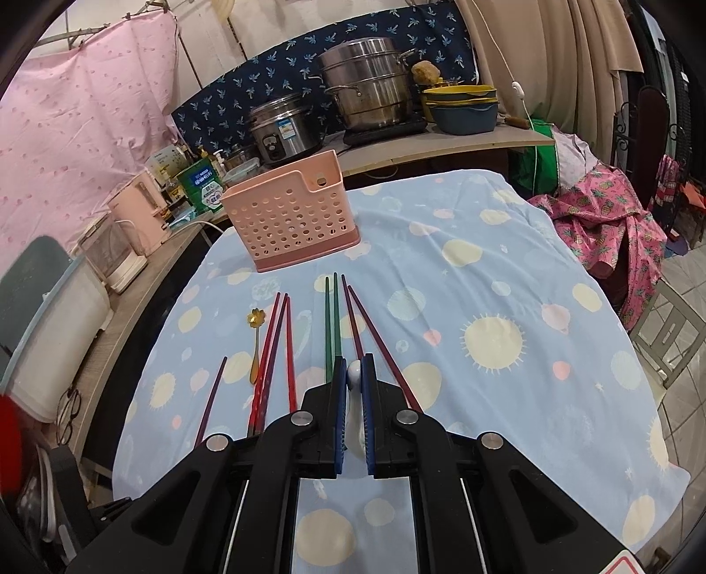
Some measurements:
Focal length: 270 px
A string stretched from the white ceramic spoon at pixel (354,375) to the wooden counter at pixel (441,146) would measure 70.3 cm.
Of the two, the pink perforated holder at pixel (291,220) and the white ceramic spoon at pixel (354,375), the farther is the pink perforated holder.
The camera sees the wooden counter at pixel (441,146) at a depth of 62.2 cm.
